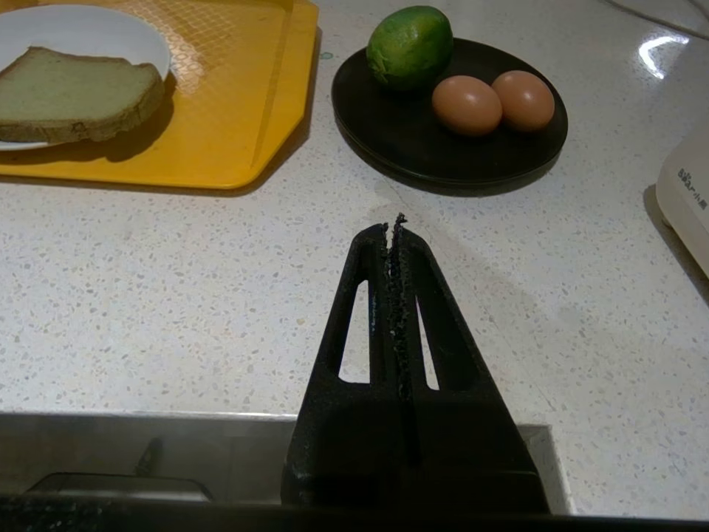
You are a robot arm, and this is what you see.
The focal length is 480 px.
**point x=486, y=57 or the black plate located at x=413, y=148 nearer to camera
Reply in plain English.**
The black plate located at x=413, y=148, it seems.

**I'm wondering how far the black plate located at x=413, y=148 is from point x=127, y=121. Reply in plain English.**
Close to 21.6 cm.

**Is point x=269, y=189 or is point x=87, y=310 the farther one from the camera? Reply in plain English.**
It's point x=269, y=189.

